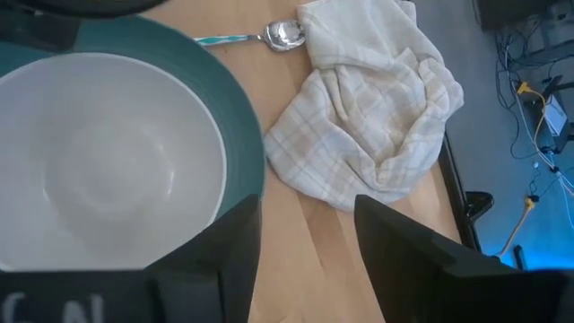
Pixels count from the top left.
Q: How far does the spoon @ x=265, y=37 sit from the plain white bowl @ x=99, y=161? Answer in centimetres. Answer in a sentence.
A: distance from the plain white bowl @ x=99, y=161 to the spoon @ x=265, y=37 is roughly 22.2 centimetres
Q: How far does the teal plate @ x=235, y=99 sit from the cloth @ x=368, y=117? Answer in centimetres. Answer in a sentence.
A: distance from the cloth @ x=368, y=117 to the teal plate @ x=235, y=99 is roughly 17.6 centimetres
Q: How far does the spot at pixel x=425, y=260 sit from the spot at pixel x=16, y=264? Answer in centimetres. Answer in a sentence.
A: distance from the spot at pixel x=16, y=264 to the spot at pixel x=425, y=260 is roughly 21.2 centimetres
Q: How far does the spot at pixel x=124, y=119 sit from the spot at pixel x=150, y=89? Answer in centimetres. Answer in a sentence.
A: distance from the spot at pixel x=150, y=89 to the spot at pixel x=124, y=119 is roughly 3.9 centimetres
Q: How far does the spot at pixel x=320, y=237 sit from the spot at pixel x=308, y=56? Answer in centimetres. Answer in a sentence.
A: distance from the spot at pixel x=308, y=56 to the spot at pixel x=320, y=237 is roughly 23.0 centimetres
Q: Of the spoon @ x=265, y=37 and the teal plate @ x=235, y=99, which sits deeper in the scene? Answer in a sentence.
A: Checking the spoon @ x=265, y=37 against the teal plate @ x=235, y=99, the farther from the camera turns out to be the spoon.
